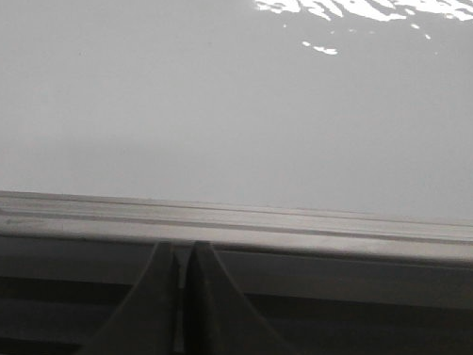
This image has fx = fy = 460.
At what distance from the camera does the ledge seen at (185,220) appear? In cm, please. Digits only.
21.4

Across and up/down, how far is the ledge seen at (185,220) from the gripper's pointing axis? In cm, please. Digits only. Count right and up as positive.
[0.2, -3.6]

